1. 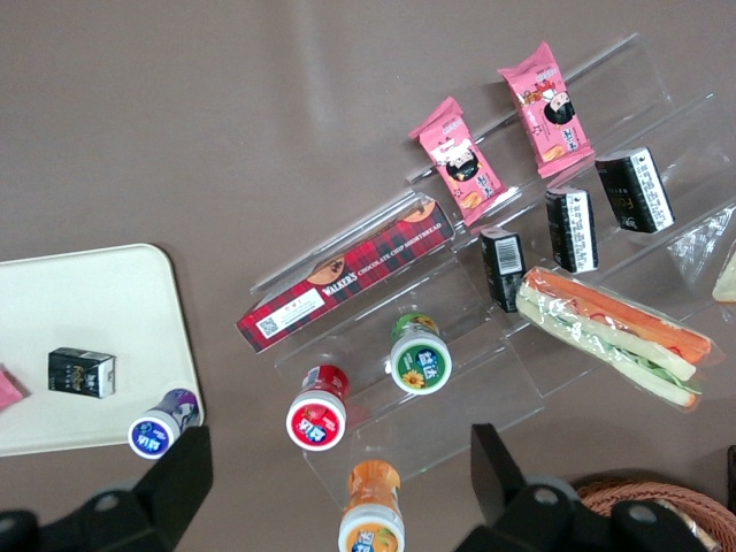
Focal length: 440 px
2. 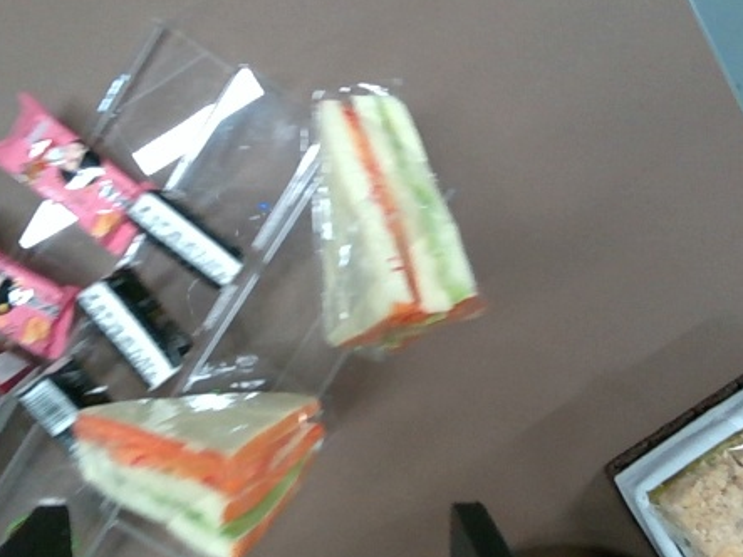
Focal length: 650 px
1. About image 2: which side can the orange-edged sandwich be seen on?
left
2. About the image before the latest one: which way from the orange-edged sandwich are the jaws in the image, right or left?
left
